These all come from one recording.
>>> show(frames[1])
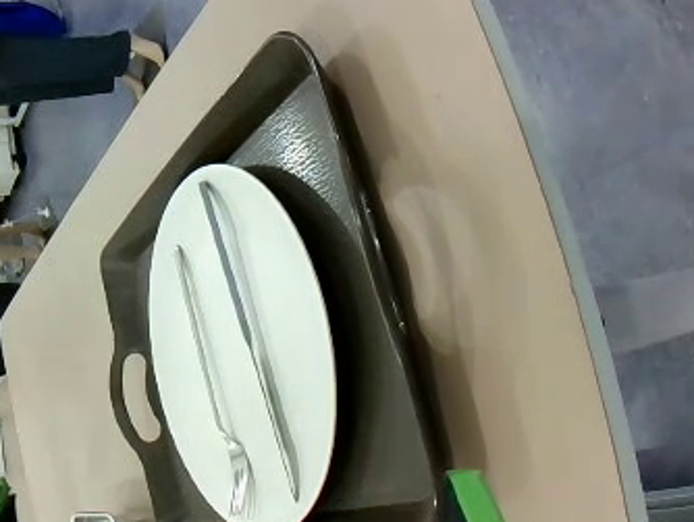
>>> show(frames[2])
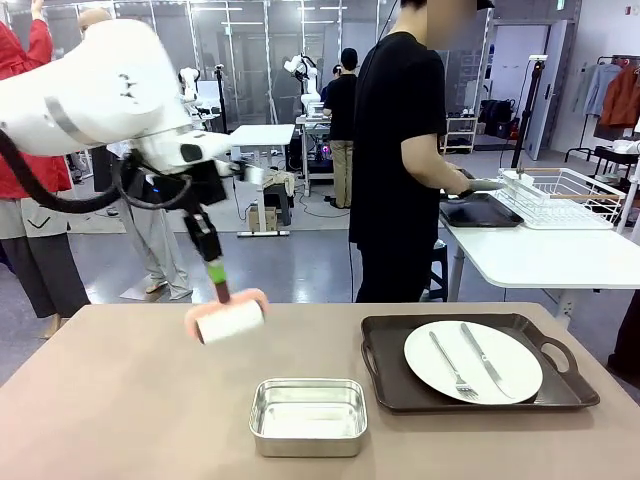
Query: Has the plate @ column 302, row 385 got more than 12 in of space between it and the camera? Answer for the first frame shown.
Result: Yes.
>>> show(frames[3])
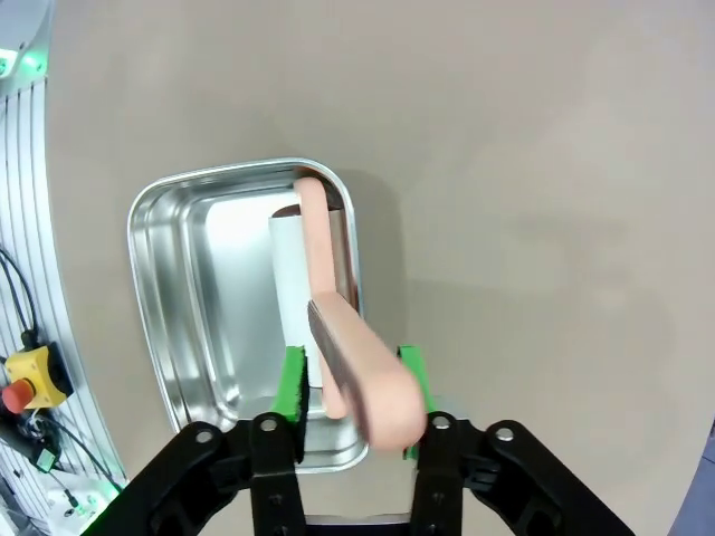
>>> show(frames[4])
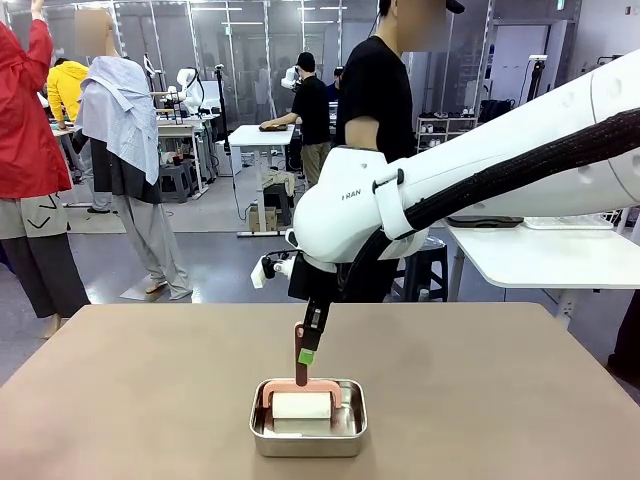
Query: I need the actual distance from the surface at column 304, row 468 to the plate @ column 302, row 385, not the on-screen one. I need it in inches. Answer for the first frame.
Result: 2.1 in.
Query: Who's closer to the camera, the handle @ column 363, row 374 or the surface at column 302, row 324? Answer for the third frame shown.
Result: The handle @ column 363, row 374.
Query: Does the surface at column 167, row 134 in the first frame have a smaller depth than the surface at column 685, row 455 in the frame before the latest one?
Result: No.
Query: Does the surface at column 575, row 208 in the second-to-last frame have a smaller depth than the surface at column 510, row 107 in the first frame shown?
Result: Yes.
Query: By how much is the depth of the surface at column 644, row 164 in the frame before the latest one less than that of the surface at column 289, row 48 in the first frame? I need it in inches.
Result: 7.3 in.
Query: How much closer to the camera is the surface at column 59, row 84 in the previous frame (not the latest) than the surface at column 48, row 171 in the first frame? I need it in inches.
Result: 138.4 in.
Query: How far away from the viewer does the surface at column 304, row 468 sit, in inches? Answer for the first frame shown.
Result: 17.8 in.
